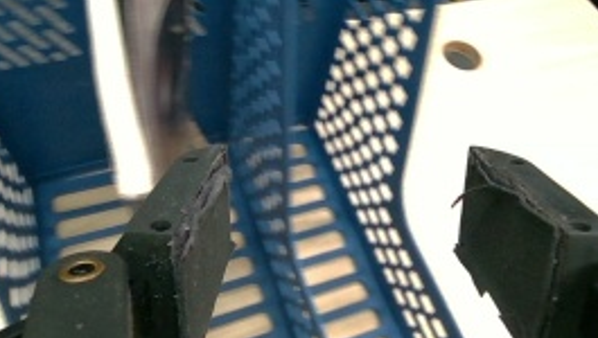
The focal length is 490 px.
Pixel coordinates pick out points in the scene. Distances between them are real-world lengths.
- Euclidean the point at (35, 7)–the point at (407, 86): 223 mm
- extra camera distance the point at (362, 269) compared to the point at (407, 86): 112 mm
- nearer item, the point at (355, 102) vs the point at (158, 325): the point at (158, 325)
